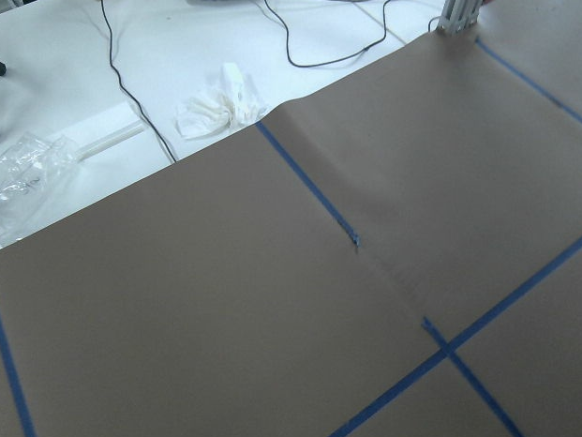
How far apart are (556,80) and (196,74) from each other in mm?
620

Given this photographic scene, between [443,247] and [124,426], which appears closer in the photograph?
[124,426]

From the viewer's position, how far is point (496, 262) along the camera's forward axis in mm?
521

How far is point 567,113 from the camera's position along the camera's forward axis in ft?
2.107

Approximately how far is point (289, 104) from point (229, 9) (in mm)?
414

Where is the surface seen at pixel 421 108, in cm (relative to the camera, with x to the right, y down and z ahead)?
(19.5, -16.5, 65.2)

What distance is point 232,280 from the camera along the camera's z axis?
516mm

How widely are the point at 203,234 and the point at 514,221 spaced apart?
15.44 inches

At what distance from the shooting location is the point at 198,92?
81.2cm

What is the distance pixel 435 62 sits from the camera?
704mm

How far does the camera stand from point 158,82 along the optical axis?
83.0cm

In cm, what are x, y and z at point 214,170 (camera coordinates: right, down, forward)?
(-10.6, -6.6, 60.1)

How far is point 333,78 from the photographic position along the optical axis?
825 mm

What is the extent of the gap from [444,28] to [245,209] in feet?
1.558

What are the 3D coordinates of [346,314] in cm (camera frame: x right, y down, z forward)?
(6.3, 10.9, 49.2)

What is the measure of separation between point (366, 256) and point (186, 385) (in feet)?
0.820

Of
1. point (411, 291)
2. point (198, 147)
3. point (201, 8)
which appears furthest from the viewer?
point (201, 8)

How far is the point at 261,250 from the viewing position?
1.758 ft

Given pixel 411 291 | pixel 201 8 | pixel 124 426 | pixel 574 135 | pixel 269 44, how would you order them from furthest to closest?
1. pixel 201 8
2. pixel 269 44
3. pixel 574 135
4. pixel 411 291
5. pixel 124 426

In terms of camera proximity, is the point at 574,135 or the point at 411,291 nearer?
the point at 411,291

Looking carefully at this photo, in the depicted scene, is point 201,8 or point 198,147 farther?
point 201,8

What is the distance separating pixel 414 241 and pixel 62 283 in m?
0.427

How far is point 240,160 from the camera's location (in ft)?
1.999
